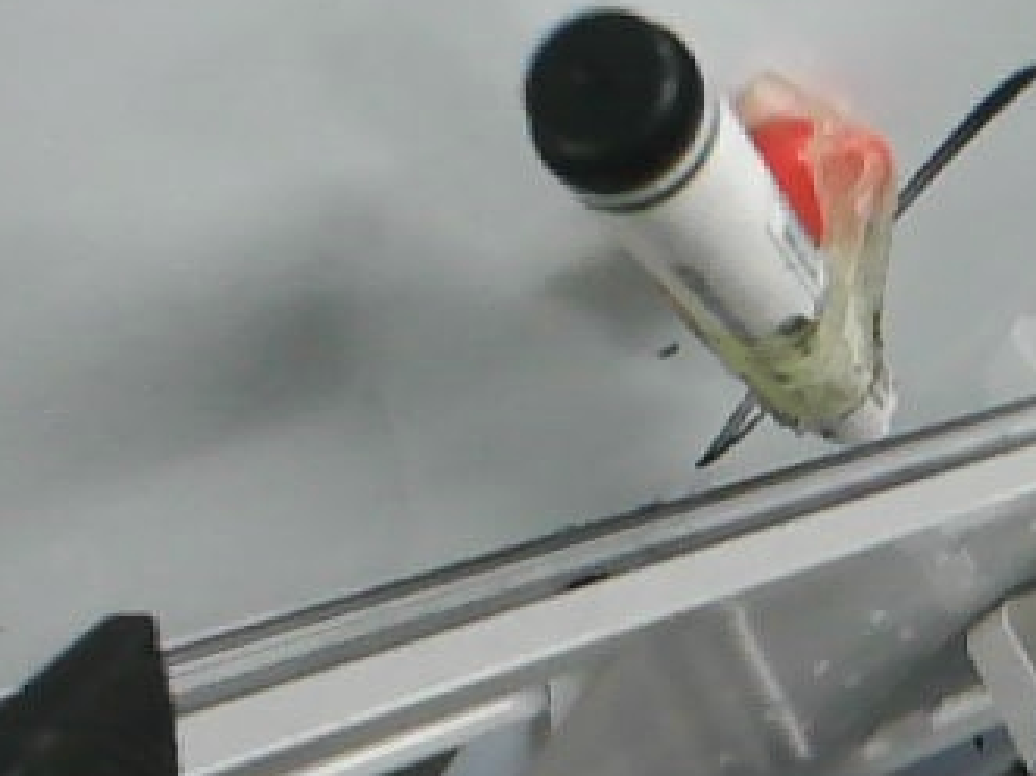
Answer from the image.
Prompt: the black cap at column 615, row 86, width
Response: From the image, the width of the black cap at column 615, row 86 is estimated at 1.4 cm.

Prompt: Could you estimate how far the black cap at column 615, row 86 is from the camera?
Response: The black cap at column 615, row 86 sits 12.1 cm from the camera.

